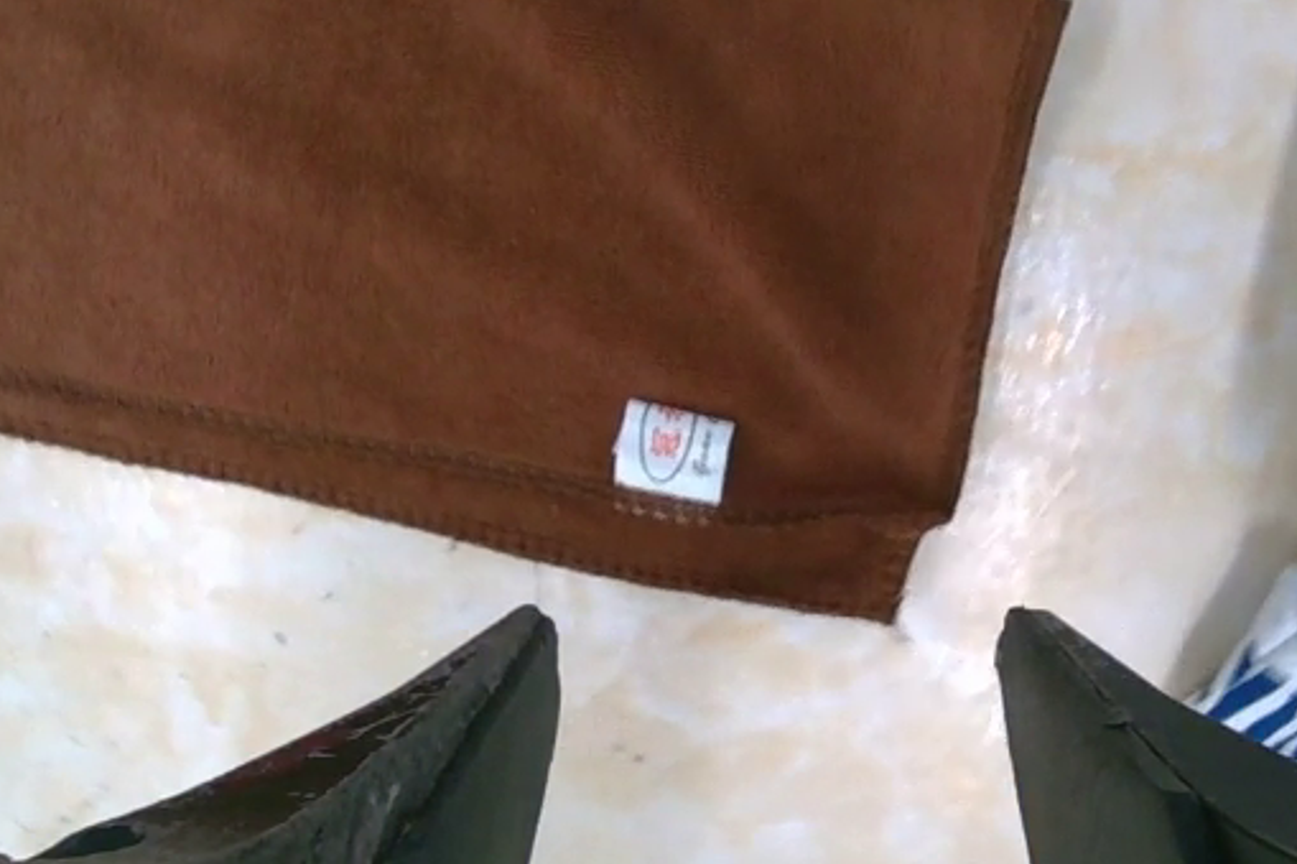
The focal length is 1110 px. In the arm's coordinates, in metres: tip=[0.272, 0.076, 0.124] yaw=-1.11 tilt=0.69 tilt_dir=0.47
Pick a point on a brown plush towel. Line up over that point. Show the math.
Brown plush towel: pixel (294, 166)
Going straight down, the gripper lands at: (797, 481)
Gap right in the image ≈ -0.108 m
Gap up in the image ≈ 0.069 m
Image right, in the arm's axes = (cos(yaw), sin(yaw)) = (cos(-1.11), sin(-1.11)) = (0.445, -0.896)
Image up, in the arm's axes = (-sin(yaw), cos(yaw)) = (0.896, 0.445)
Move = gap right × image right + gap up × image up = -0.108 × (0.445, -0.896) + 0.069 × (0.896, 0.445) = (0.014, 0.127) m
New position = tip + move = (0.272, 0.076) + (0.014, 0.127) = (0.286, 0.203) m
Distance to move = √(0.014² + 0.127²) = 0.128 m
Lined up to begin with (within 0.02 m)? 0.128 ≥ 0.02, so no
